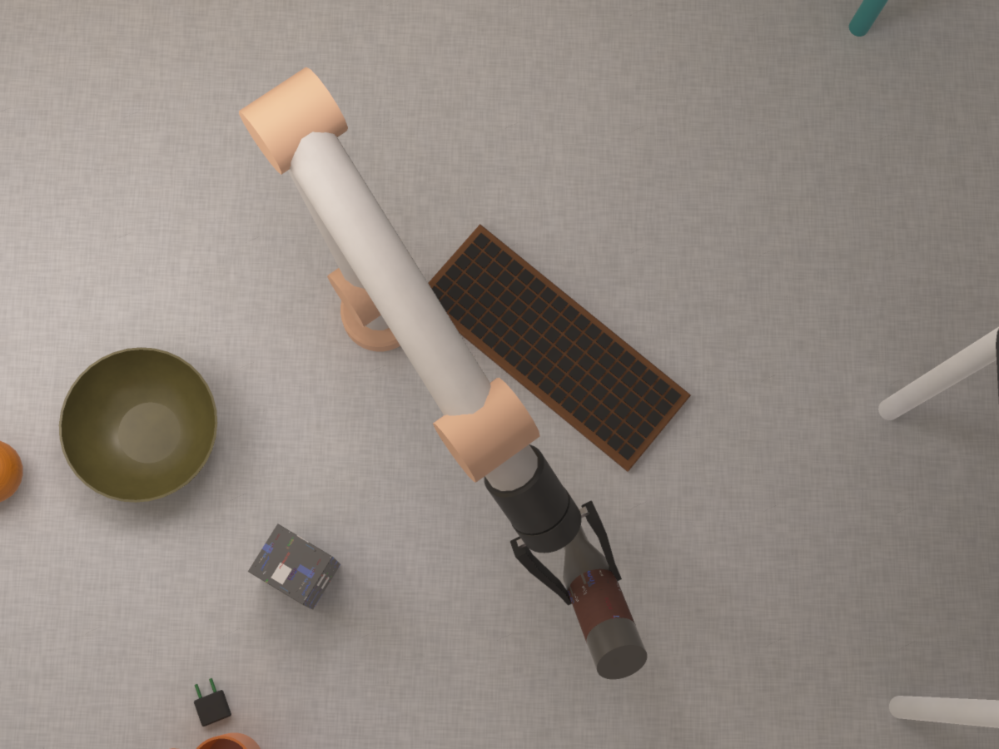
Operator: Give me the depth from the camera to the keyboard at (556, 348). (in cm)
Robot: 190
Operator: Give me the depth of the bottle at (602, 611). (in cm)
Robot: 166
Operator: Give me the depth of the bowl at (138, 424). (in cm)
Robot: 187
